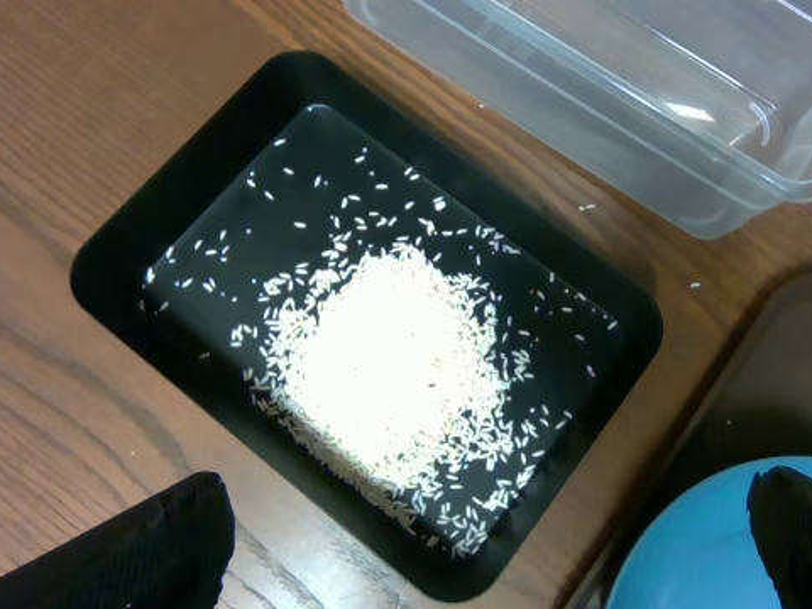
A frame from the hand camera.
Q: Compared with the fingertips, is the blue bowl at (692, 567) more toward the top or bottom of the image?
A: bottom
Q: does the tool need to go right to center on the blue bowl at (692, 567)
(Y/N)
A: Y
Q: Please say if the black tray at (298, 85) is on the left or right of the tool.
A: left
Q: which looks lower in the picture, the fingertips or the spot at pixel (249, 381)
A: the fingertips
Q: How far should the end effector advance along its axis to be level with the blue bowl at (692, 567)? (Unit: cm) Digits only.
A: 13.1
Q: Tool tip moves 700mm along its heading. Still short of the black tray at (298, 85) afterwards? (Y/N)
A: N
